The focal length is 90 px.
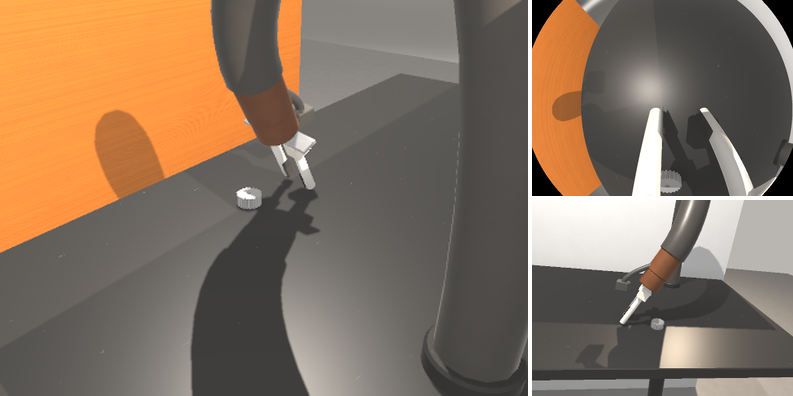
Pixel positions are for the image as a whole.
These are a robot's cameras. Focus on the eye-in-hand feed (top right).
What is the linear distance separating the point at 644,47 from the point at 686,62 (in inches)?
2.57

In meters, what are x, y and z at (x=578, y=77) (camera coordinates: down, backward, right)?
(-0.124, -0.339, -0.507)

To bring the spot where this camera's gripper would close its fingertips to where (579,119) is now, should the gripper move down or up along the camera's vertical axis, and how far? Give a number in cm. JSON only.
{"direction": "down", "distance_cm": 10.9}

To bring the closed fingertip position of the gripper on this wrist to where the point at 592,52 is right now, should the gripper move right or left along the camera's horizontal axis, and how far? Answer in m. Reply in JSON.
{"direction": "left", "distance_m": 0.173}

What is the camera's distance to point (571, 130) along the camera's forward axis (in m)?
0.255

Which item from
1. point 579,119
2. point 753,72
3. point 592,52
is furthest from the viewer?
point 579,119

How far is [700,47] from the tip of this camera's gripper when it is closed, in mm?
96

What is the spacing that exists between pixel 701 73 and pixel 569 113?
1.895 feet

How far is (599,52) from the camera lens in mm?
125

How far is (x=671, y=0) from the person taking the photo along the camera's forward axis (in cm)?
12.8

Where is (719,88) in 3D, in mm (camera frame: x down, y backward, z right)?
(-12, -93, 71)

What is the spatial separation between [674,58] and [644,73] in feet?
0.143

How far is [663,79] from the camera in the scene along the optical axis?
0.102 metres

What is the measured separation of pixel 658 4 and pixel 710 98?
249mm

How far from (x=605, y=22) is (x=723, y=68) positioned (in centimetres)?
30.8

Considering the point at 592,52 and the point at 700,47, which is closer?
the point at 700,47

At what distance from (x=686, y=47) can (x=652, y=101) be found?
8.6cm

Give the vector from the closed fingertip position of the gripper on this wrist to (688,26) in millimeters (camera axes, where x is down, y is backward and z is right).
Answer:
(-137, -21, 26)

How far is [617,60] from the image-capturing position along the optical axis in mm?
114

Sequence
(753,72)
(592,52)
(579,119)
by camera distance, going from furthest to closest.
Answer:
(579,119), (592,52), (753,72)

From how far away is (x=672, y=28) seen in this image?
111 mm

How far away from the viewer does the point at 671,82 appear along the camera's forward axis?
0.100 m

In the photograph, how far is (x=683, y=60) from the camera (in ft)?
0.335

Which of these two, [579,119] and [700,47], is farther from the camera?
[579,119]

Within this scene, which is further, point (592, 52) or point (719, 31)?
point (592, 52)

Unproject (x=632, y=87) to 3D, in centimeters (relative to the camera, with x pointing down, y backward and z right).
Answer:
(-1.3, -10.5, -3.8)

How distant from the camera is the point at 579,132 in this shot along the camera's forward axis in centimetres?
30.8
